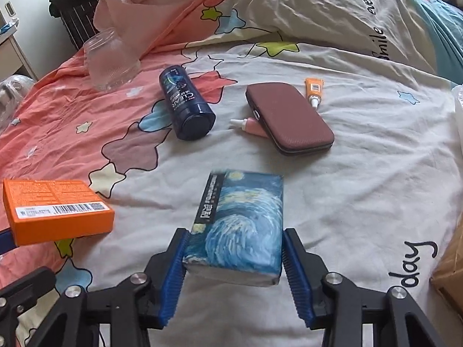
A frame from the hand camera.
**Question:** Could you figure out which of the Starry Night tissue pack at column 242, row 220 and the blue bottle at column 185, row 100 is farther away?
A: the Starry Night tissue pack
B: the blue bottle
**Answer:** B

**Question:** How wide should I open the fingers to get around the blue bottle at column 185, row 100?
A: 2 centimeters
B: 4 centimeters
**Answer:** B

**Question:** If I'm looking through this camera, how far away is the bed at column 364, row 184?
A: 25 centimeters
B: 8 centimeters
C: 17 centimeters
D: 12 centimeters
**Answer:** C

